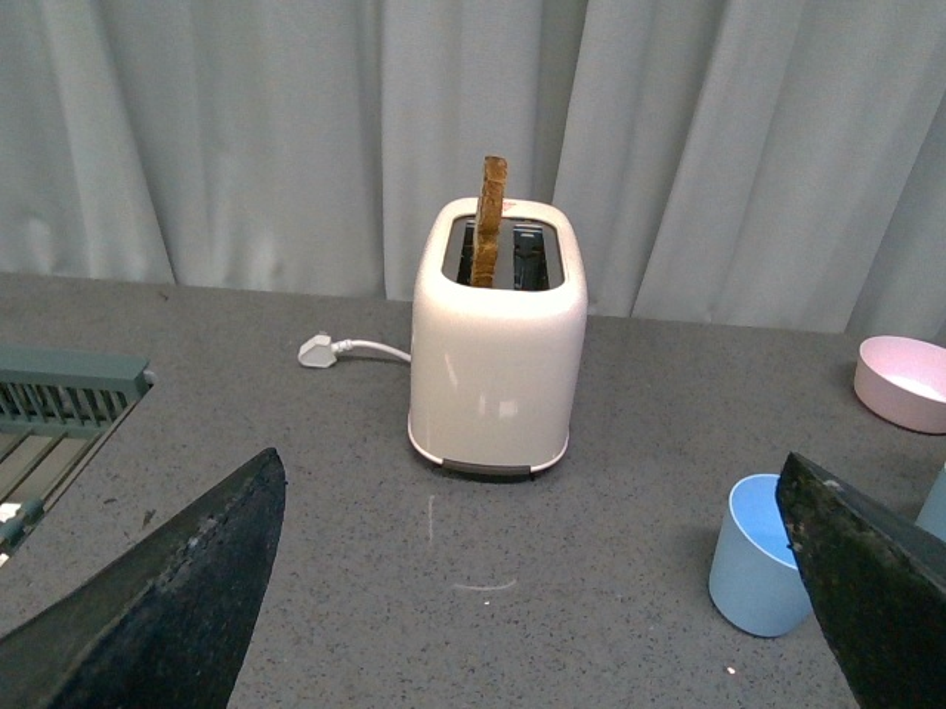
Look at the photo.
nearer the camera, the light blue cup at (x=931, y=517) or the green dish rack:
light blue cup
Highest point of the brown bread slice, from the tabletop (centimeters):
24.1
